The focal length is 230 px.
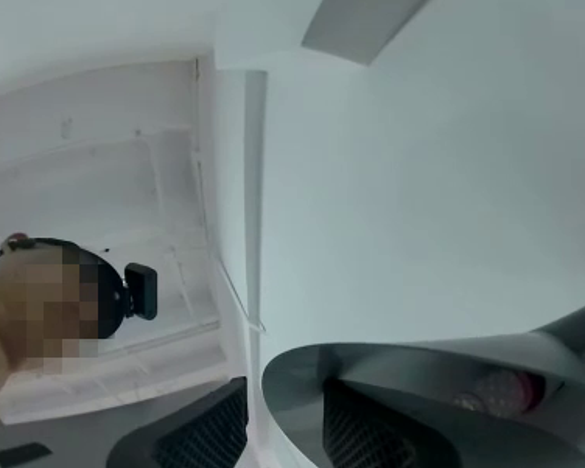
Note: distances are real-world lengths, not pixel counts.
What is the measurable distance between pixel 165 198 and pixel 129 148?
17.53 inches

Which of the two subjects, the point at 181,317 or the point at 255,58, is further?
the point at 181,317

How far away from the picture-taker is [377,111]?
14.84 inches

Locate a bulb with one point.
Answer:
[497,391]

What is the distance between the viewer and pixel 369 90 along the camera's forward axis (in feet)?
1.25

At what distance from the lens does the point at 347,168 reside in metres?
0.47

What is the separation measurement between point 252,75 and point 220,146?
0.48 meters

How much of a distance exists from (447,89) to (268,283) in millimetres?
915

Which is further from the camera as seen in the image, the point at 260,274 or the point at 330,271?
the point at 260,274

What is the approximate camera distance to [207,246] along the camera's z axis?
1987 millimetres

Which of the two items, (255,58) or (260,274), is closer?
(255,58)

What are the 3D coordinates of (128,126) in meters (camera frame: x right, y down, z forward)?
(-1.028, -0.710, 1.267)

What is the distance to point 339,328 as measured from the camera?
57.8 centimetres

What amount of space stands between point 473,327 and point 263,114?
806mm

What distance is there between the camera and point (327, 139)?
50.9cm

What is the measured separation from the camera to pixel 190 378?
3.15 meters

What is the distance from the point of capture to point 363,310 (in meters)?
0.49

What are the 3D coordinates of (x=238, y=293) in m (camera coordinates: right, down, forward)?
(-0.317, 0.346, 1.330)
